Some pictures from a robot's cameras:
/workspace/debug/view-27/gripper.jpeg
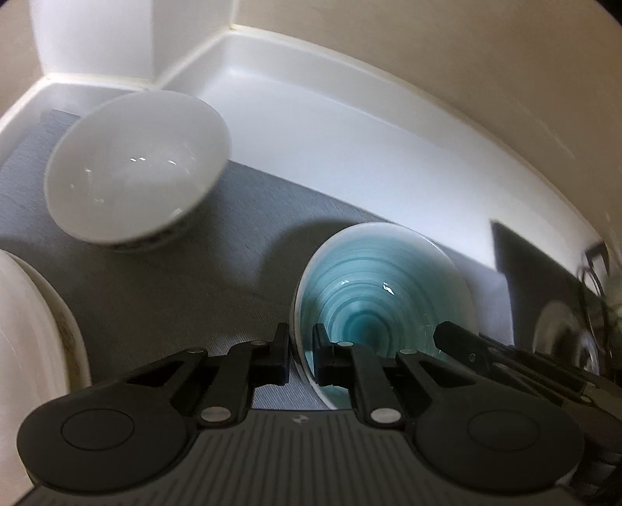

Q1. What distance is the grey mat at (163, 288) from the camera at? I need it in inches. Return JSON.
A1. {"estimate_in": 6.8}

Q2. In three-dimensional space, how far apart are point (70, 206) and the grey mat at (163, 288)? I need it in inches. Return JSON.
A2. {"estimate_in": 3.2}

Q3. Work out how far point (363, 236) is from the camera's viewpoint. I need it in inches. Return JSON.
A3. {"estimate_in": 6.2}

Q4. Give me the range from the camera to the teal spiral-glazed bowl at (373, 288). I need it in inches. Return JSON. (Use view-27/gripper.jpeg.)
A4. {"estimate_in": 7.0}

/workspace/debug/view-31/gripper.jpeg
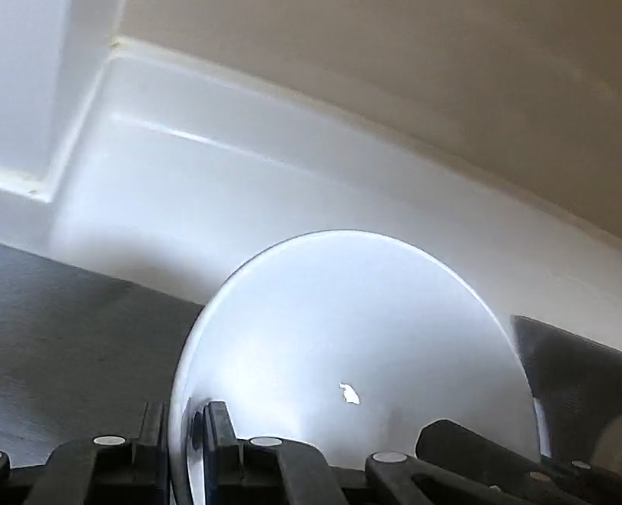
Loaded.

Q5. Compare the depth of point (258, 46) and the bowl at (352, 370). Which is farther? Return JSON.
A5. {"estimate": "point (258, 46)"}

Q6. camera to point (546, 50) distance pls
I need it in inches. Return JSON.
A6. {"estimate_in": 14.6}

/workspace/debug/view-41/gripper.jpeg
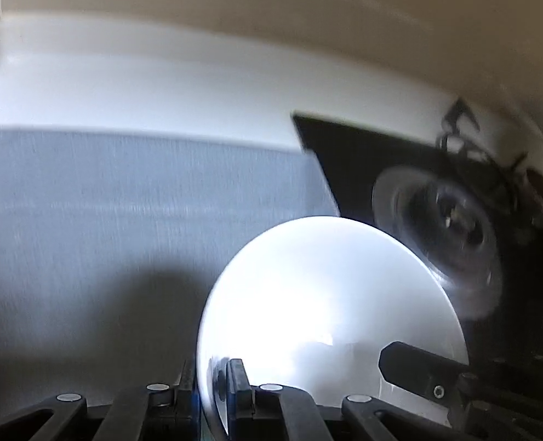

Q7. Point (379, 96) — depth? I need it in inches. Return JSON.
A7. {"estimate_in": 23.7}

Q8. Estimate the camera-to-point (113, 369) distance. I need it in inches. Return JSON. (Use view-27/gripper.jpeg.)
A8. {"estimate_in": 5.6}

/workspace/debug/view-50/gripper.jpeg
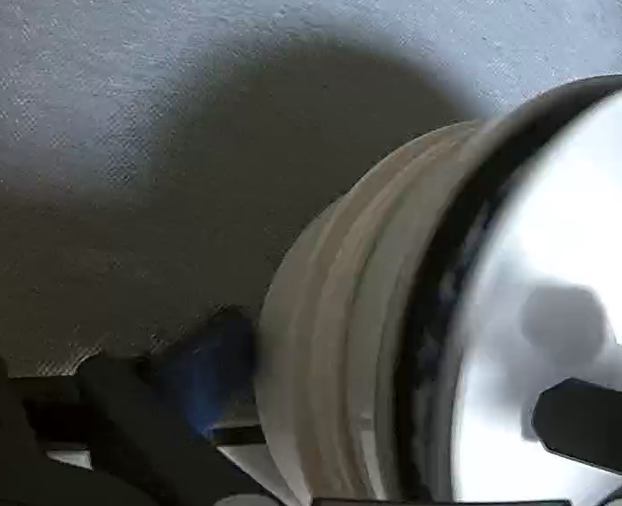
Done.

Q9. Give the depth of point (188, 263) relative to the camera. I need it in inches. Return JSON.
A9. {"estimate_in": 6.8}

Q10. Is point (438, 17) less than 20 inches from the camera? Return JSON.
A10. {"estimate": true}

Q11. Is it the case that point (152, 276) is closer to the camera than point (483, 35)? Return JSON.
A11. {"estimate": true}

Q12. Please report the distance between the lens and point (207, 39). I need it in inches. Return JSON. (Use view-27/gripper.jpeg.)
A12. {"estimate_in": 8.3}

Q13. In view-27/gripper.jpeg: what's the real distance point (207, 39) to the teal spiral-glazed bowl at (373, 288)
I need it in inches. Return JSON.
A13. {"estimate_in": 10.9}

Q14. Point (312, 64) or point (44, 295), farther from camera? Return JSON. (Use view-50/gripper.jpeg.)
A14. {"estimate": "point (312, 64)"}

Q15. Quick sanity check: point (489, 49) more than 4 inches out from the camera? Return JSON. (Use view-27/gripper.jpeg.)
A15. {"estimate": true}

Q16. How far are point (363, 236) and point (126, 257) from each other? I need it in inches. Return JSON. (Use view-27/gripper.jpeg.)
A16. {"estimate_in": 6.2}

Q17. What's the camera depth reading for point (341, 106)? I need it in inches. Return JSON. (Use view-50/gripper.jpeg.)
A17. {"estimate_in": 7.6}

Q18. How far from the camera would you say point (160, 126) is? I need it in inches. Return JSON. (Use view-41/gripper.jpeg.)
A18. {"estimate_in": 16.2}

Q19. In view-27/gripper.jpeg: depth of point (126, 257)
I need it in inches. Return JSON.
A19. {"estimate_in": 6.8}

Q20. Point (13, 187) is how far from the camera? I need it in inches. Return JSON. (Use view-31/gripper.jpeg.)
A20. {"estimate_in": 10.7}

